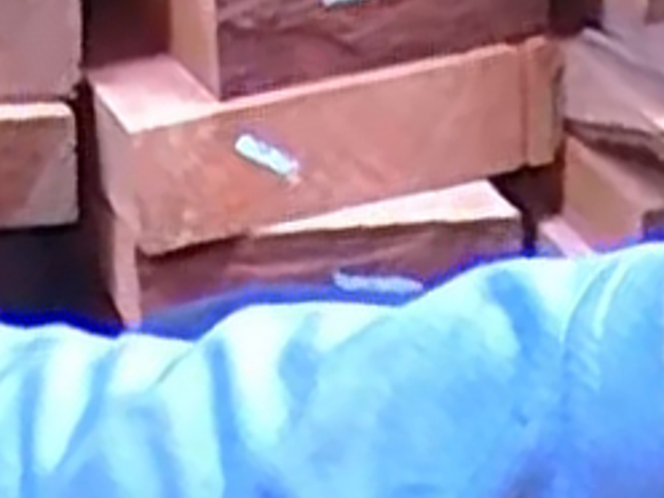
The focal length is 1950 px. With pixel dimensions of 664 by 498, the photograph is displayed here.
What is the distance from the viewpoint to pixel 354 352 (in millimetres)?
308

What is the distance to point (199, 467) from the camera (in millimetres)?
313

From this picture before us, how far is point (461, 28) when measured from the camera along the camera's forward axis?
0.62 m

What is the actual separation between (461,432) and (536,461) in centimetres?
1.4

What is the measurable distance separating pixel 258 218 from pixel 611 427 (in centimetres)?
34.3

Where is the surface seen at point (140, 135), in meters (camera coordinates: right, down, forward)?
(-0.057, -0.034, 0.583)

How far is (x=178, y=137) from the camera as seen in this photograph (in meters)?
0.58

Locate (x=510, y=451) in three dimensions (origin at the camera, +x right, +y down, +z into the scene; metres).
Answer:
(0.026, 0.029, 0.281)

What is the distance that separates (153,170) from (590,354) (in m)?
0.33

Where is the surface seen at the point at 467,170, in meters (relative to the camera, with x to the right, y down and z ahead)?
(0.044, -0.025, 0.636)

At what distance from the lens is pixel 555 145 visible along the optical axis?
2.142 ft

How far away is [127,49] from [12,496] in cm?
32.7

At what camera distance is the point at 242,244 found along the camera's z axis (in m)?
0.61

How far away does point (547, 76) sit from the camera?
645 mm

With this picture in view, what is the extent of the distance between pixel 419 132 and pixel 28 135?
0.12 m

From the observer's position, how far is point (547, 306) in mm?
288

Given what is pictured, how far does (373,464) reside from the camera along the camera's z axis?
297mm

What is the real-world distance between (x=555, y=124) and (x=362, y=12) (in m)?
0.08
